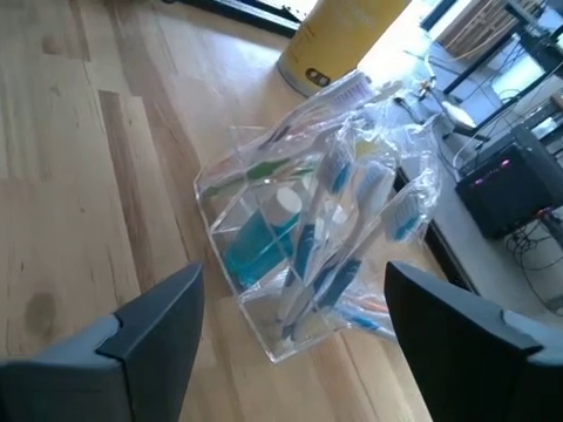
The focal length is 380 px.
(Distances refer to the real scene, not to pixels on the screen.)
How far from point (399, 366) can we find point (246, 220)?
20.3cm

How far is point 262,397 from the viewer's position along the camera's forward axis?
0.27 m

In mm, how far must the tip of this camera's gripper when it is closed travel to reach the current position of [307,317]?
171

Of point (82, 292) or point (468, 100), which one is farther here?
point (468, 100)

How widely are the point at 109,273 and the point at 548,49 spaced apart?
3.56m

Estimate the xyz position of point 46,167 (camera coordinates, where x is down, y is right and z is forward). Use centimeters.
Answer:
(-3.4, -18.3, 28.6)

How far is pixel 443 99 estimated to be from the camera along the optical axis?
344.8cm

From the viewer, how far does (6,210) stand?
9.90 inches

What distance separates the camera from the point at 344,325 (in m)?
0.26

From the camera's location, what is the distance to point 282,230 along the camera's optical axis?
0.28m

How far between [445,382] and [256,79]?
51.0cm

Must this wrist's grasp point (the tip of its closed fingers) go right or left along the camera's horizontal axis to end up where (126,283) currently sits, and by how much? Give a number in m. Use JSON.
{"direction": "left", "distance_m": 0.117}

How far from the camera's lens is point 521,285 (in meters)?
2.52

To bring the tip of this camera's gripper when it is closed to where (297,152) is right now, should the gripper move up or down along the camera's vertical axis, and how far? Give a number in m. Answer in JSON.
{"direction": "up", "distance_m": 0.056}

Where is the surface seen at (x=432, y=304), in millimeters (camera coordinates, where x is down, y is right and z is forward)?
(20, 32, 83)

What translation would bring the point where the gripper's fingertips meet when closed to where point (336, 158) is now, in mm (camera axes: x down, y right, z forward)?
(-45, 22, 89)

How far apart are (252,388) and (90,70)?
1.081 ft

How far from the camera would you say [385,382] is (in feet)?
1.12

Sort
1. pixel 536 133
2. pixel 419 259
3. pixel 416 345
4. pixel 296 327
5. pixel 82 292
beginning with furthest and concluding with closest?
1. pixel 536 133
2. pixel 419 259
3. pixel 296 327
4. pixel 82 292
5. pixel 416 345

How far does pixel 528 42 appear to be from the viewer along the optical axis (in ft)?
9.78

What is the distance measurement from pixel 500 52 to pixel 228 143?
12.775ft

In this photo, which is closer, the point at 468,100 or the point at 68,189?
the point at 68,189

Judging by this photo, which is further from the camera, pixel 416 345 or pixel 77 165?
pixel 77 165

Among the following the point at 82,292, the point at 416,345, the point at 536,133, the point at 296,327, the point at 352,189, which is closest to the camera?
the point at 416,345

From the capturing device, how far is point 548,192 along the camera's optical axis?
2.39 m

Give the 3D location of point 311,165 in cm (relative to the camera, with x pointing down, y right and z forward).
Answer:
(-2.9, 1.9, 24.2)

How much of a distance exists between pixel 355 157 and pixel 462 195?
9.539 feet
